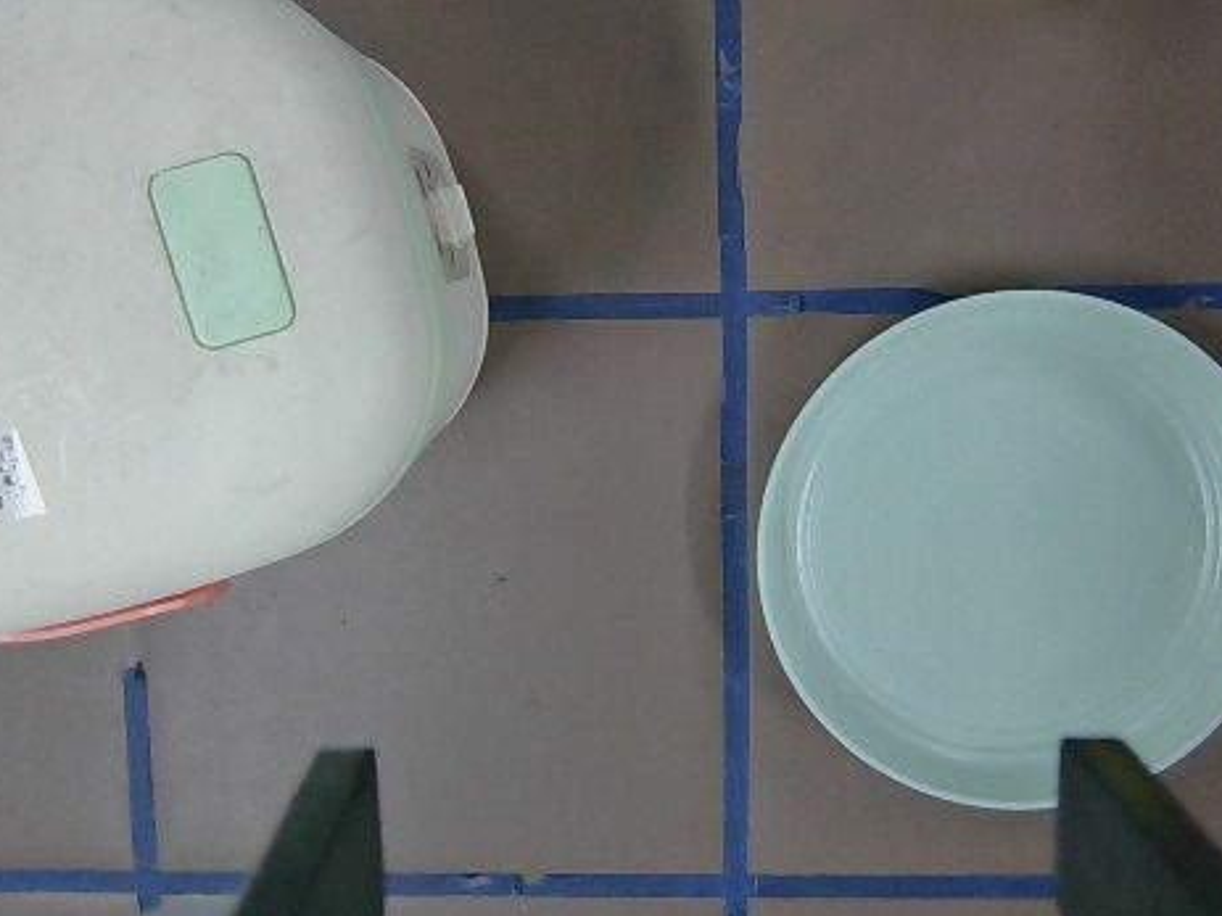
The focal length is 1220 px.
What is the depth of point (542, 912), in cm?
51.3
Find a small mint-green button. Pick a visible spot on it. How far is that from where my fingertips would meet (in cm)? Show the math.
Where the fingertips would meet: pixel (713, 785), depth ≈ 16.0 cm
Small mint-green button: pixel (207, 201), depth ≈ 30.0 cm
Ahead = object depth - fingertip depth = 30.0 - 16.0 = 14.0 cm
Right of the fingertips ≈ -11.5 cm
Down from the fingertips ≈ -9.1 cm
Distance = √(ahead² + right² + down²) = √(14.0² + (-11.5)² + (-9.1)²) = 20.3 cm
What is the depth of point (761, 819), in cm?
50.6
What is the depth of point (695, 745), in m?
0.504
